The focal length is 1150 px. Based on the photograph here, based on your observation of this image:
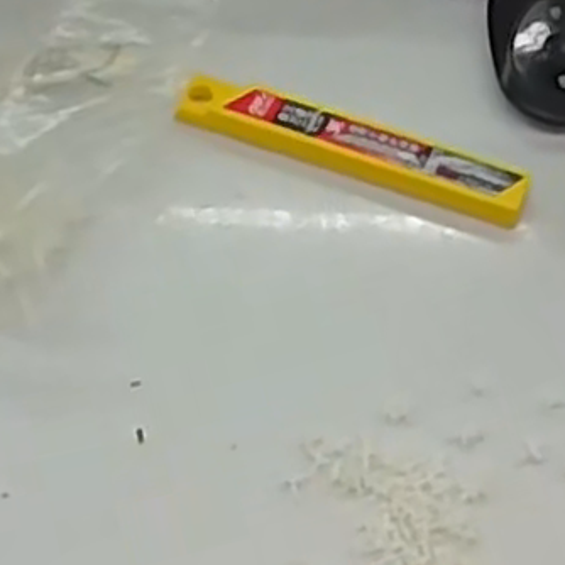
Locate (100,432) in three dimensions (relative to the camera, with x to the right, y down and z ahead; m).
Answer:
(-0.044, 0.036, 0.283)

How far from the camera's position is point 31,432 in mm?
284

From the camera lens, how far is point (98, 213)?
1.030ft

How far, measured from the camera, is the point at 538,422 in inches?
10.99

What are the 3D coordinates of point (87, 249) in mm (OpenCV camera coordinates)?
(-51, -9, 309)

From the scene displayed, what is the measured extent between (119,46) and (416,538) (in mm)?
169

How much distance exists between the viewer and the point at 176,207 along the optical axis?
315 mm

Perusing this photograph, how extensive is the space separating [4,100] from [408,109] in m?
0.12

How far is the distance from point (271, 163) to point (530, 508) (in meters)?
0.12

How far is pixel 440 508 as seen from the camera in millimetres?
266

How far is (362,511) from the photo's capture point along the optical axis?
0.27 meters

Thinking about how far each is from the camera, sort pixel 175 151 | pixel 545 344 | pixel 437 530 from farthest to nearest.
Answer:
pixel 175 151 → pixel 545 344 → pixel 437 530

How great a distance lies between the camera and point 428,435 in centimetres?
27.8

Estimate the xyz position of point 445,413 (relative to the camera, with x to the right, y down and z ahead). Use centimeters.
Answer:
(4.0, 3.2, 28.1)

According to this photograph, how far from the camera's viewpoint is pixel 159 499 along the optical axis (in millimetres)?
274

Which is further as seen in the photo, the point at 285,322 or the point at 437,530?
the point at 285,322

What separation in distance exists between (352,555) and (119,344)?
0.265 ft

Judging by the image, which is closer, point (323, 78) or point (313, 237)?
point (313, 237)

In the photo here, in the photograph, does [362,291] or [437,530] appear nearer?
[437,530]

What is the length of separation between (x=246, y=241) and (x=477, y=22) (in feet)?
0.36

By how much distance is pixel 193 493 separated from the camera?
0.899 ft

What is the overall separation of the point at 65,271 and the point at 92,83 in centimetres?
6.1

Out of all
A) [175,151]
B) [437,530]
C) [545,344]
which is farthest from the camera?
[175,151]
